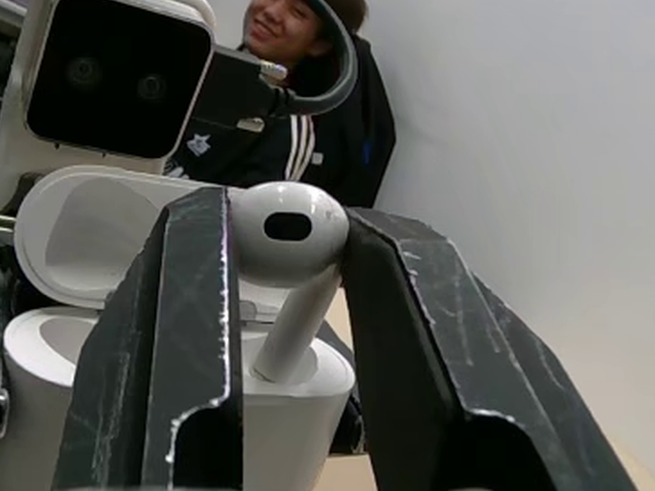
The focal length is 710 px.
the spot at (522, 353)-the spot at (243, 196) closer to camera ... the spot at (522, 353)
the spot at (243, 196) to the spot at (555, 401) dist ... 5 centimetres
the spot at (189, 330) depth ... 6 centimetres
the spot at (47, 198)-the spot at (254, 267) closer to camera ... the spot at (254, 267)
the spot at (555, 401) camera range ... 7 centimetres
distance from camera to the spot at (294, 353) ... 12 centimetres
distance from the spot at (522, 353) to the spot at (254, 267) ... 4 centimetres
